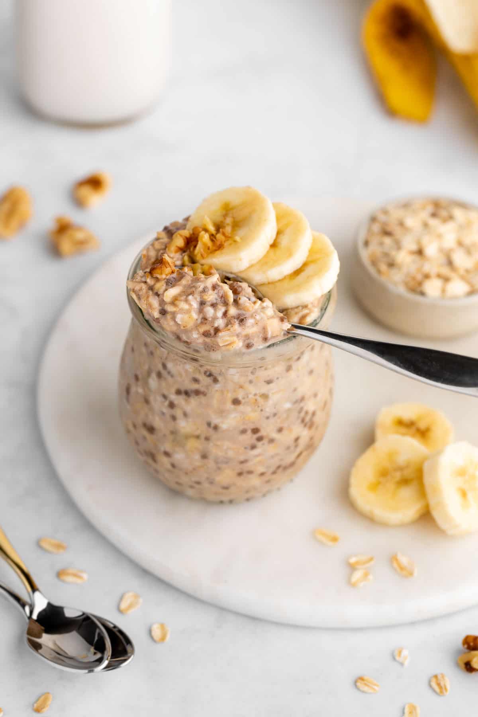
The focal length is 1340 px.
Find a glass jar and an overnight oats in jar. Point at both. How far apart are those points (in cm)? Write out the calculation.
Glass jar: at (224, 408), depth ≈ 45.4 cm
Overnight oats in jar: at (228, 348), depth ≈ 42.7 cm
Offset in the image plane ≈ 2.0 cm
Depth offset = 45.4 − 42.7 = 2.7 cm
Distance = √(offset in the image plane² + depth offset²) = √(2.0² + 2.7²) = 3.4 cm
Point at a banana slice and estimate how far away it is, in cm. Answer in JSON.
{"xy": [390, 481], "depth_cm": 49.7}
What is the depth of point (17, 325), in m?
0.570
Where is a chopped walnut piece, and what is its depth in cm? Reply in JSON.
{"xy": [71, 238], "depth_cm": 60.4}
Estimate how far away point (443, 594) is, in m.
0.476
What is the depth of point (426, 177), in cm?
67.0
